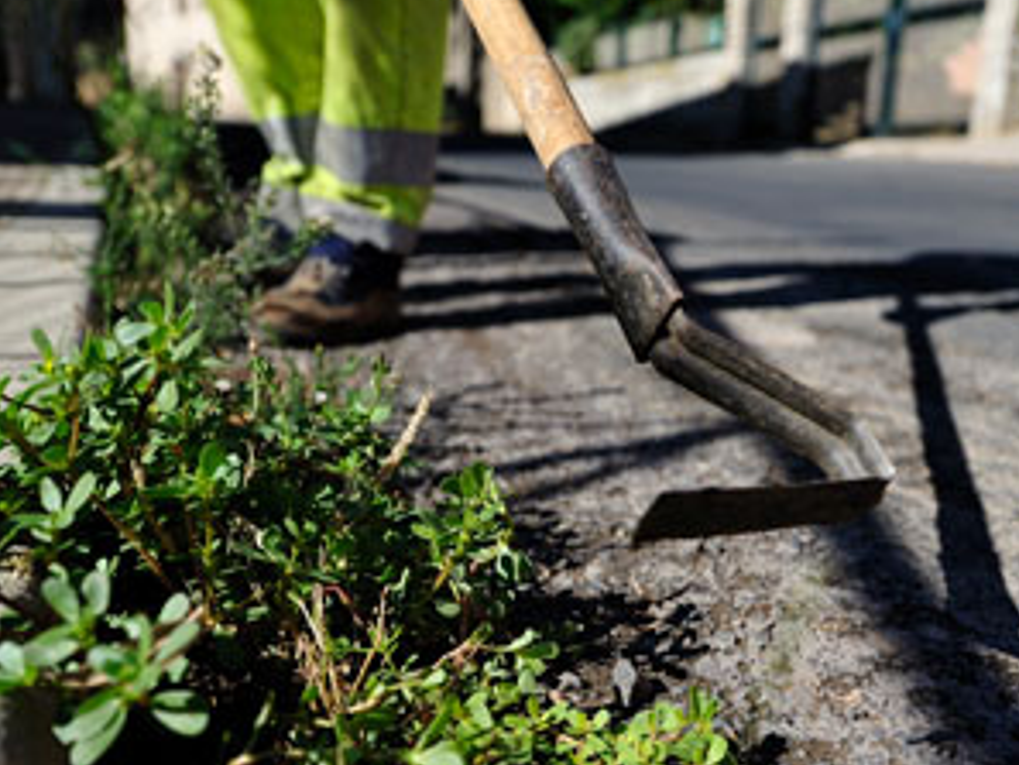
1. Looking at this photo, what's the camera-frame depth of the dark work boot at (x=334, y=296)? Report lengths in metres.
2.02 m
